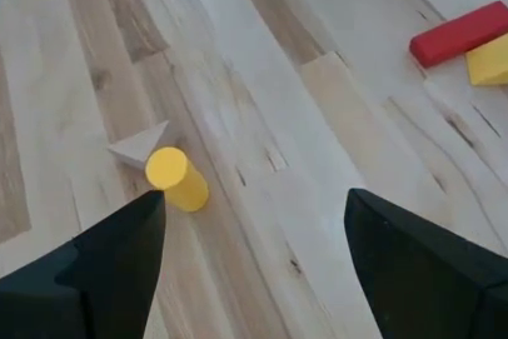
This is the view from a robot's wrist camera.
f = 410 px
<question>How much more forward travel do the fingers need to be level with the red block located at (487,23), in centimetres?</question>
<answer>Approx. 23.4 centimetres</answer>
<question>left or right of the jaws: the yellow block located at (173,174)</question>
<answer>Left</answer>
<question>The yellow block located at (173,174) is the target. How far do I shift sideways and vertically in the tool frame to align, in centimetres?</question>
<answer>Left 4.1 centimetres / down 6.3 centimetres</answer>
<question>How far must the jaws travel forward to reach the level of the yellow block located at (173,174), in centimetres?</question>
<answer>Approx. 15.1 centimetres</answer>
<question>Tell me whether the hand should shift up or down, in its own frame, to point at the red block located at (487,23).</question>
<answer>Up</answer>
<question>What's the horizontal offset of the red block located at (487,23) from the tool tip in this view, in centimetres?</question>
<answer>Right 20.1 centimetres</answer>
